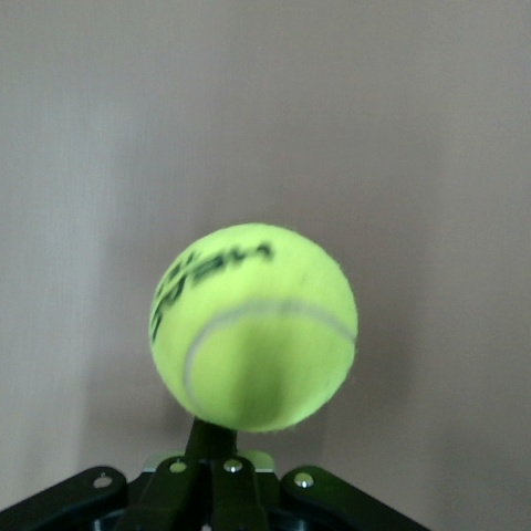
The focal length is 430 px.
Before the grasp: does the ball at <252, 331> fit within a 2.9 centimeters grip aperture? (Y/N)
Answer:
N.
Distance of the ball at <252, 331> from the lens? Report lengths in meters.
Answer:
0.11
